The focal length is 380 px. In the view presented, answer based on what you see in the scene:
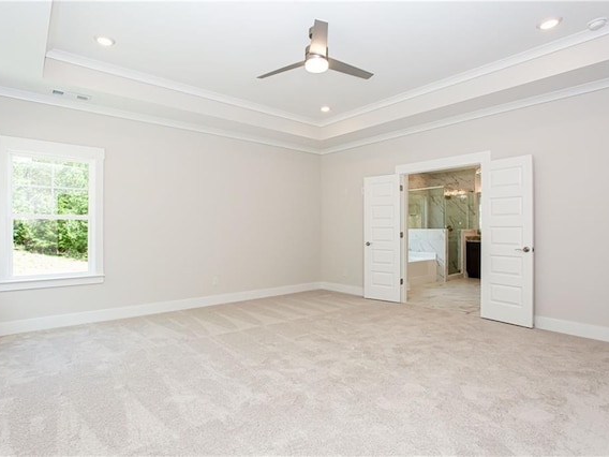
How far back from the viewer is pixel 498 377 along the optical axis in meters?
3.03

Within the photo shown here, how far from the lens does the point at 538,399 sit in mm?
2644

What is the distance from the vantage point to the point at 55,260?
4511 millimetres

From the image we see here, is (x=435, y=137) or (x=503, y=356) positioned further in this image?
(x=435, y=137)

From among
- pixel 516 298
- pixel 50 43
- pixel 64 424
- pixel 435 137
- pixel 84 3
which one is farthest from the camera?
pixel 435 137

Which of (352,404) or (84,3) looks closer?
(352,404)

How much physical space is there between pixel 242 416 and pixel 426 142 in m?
4.67

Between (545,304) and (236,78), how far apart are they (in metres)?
4.56

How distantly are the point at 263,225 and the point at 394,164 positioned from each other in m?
2.38

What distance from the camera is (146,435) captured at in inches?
84.7

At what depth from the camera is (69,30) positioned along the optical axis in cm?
341

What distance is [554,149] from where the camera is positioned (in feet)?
14.6

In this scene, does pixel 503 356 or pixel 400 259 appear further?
pixel 400 259

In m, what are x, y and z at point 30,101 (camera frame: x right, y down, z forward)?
(-3.16, -1.47, 4.27)

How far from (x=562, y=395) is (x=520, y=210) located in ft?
8.18

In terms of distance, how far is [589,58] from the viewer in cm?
368

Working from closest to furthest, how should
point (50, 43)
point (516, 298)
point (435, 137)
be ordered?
point (50, 43), point (516, 298), point (435, 137)

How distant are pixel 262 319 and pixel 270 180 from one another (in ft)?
8.60

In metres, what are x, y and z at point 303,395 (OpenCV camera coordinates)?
(-0.01, 1.18, 2.68)

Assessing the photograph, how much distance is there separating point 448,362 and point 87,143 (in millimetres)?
4757

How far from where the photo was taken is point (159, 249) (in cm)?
524

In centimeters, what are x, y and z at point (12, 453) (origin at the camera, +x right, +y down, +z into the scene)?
(-156, 120, 197)

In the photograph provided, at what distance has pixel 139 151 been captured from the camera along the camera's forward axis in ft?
16.6
